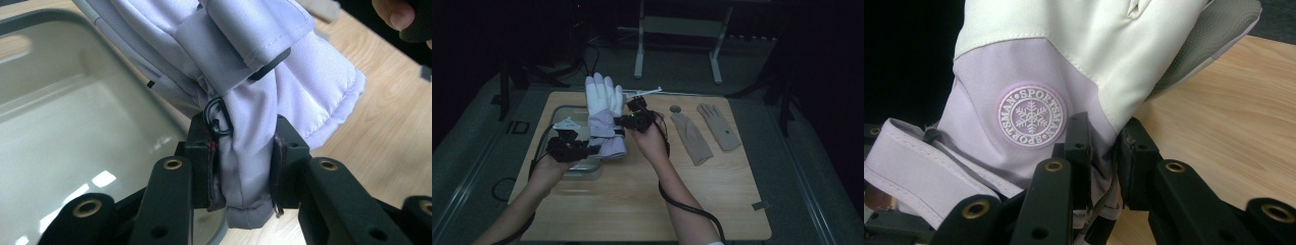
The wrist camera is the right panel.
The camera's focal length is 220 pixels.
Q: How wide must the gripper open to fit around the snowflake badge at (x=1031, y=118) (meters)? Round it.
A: Approximately 0.03 m.
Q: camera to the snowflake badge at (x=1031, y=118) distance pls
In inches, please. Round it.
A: Approximately 4 in.
